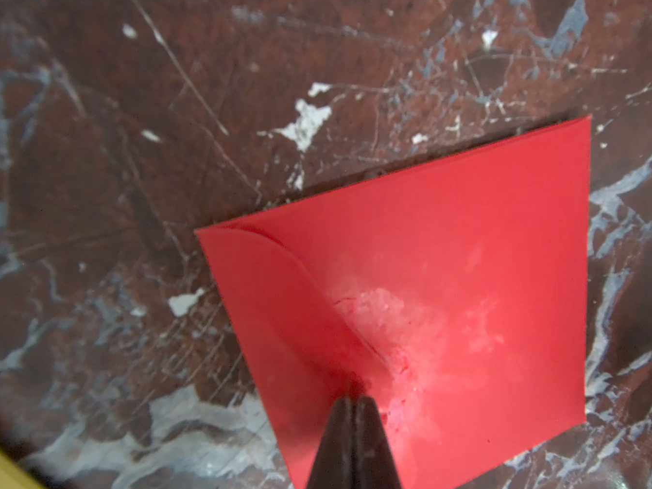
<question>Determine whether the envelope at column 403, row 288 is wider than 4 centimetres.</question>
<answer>Yep</answer>
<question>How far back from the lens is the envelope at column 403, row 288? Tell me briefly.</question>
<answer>The envelope at column 403, row 288 sits about 9.2 centimetres away.</answer>
